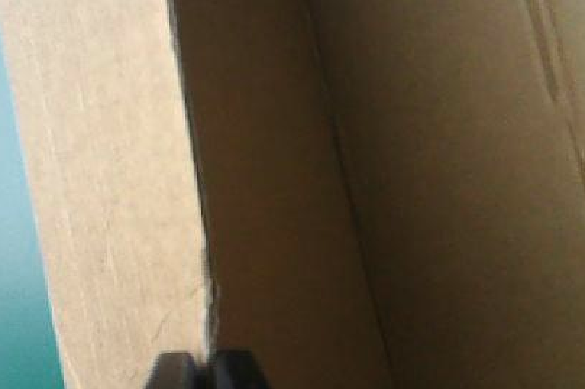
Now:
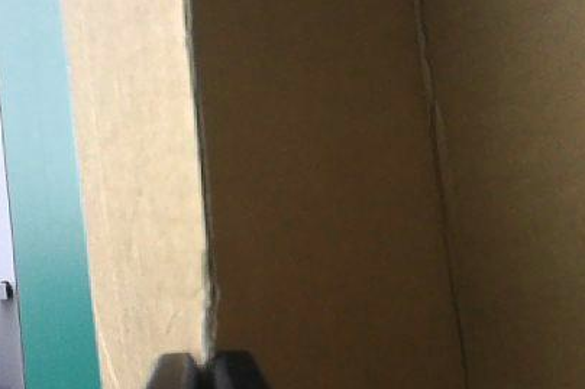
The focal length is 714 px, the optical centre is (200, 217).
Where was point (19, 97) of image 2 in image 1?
out of view
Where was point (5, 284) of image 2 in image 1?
out of view
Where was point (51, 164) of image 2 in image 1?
out of view
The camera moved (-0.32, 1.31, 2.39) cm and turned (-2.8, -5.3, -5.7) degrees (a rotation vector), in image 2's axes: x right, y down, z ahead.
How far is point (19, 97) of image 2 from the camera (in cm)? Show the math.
In image 1: out of view, so can't triangulate
Depth ≈ 54.1 cm
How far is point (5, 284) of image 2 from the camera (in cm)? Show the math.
In image 1: out of view, so can't triangulate
Depth ≈ 214.5 cm
